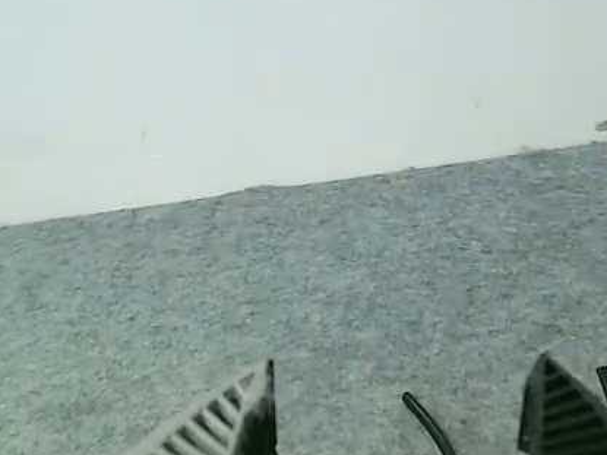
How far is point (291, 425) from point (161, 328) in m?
0.107

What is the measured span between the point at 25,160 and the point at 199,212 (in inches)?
4.78

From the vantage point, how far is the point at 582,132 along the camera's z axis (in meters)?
0.431

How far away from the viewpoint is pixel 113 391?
0.323 m

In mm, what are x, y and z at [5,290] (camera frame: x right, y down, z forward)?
(-182, 39, 416)

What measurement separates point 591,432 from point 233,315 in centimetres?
27.1

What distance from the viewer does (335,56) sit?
414 millimetres

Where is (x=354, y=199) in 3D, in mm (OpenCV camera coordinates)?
(34, -18, 432)

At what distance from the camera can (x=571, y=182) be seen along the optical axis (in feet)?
1.315

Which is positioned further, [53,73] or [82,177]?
[82,177]

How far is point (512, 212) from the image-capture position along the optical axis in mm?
386

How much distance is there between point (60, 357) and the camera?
352 millimetres

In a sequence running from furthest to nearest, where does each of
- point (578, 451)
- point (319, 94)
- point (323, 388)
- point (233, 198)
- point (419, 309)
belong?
point (233, 198) > point (319, 94) > point (419, 309) > point (323, 388) > point (578, 451)

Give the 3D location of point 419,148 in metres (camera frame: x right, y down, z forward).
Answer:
(0.078, -0.053, 0.443)

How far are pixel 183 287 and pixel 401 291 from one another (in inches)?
5.02

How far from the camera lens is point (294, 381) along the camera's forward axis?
305mm

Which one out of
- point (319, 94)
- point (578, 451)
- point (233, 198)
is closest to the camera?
point (578, 451)

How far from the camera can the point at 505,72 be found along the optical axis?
413 mm

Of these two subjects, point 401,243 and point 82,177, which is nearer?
point 401,243

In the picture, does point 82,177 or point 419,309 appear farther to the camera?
point 82,177

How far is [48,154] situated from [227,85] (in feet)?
0.434

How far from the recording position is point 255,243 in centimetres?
40.9

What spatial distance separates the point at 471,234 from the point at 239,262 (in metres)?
0.138
